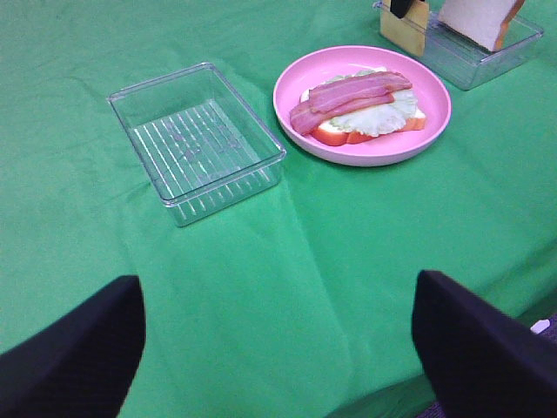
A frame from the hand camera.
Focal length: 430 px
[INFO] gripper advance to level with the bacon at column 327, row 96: 16.5 in
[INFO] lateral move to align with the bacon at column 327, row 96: right: 2.7 in
